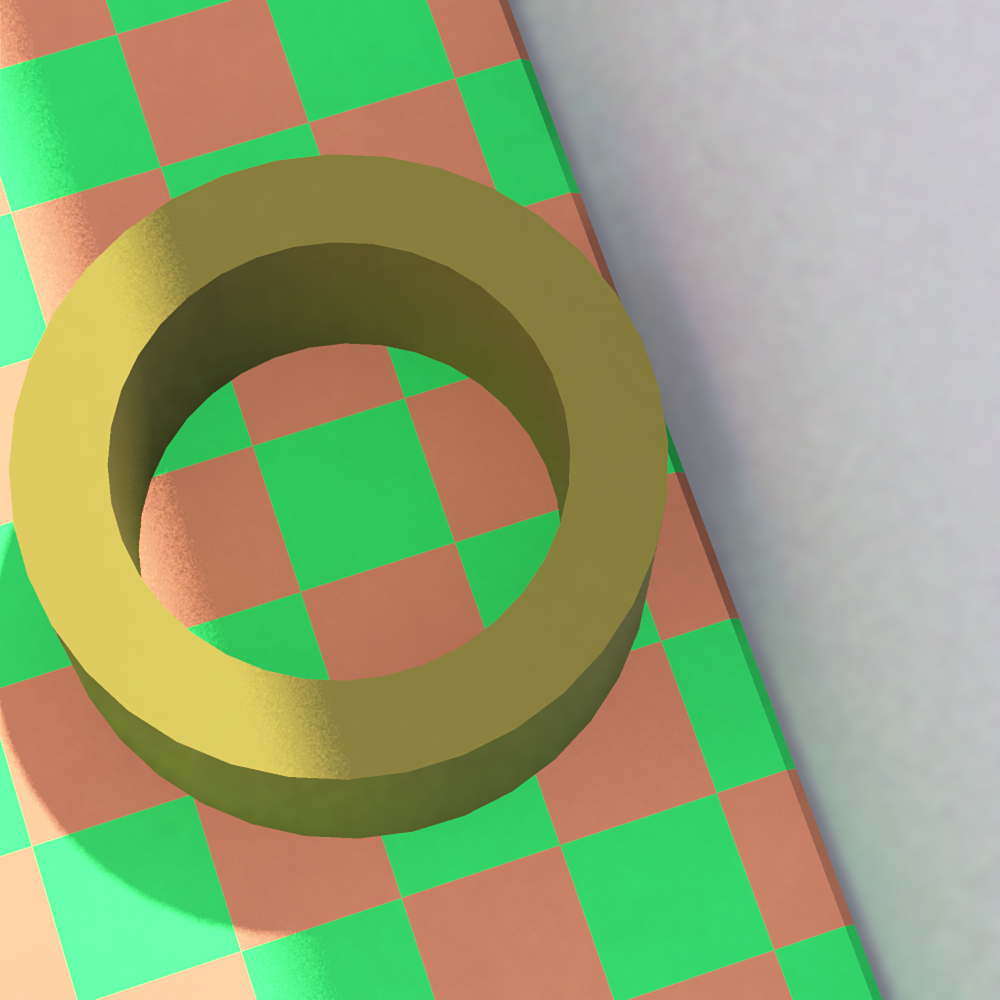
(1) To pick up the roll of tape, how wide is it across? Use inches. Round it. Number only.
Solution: 4
